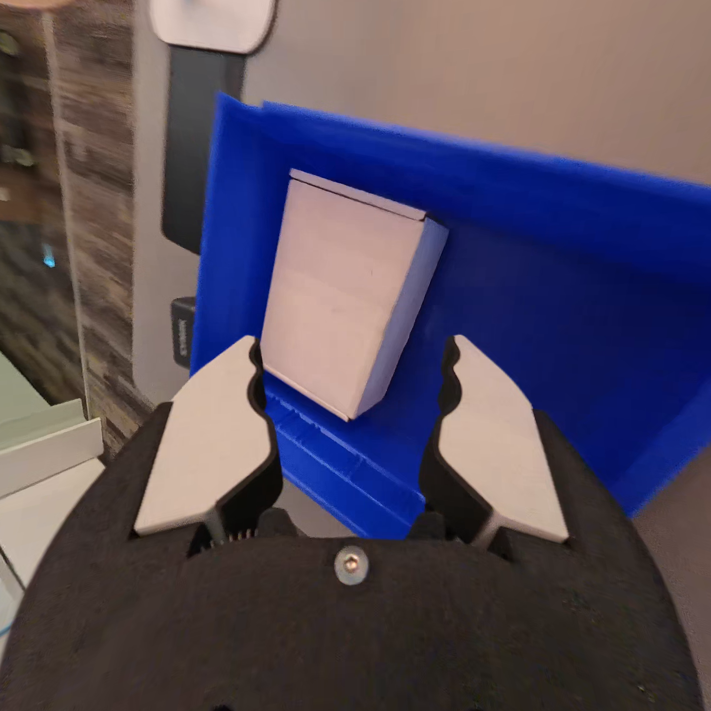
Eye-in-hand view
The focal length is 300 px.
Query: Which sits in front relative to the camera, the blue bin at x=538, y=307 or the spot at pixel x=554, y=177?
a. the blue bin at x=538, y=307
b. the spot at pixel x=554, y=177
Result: b
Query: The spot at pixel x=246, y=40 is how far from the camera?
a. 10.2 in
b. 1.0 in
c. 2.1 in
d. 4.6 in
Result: a
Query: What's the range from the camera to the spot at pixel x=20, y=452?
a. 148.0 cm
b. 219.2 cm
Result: b
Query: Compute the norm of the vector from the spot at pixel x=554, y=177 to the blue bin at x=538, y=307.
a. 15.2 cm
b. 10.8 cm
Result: b
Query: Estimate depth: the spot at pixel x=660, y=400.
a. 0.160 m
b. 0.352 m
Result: a
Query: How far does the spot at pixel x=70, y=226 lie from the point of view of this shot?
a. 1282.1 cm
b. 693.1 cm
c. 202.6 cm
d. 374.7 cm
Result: c
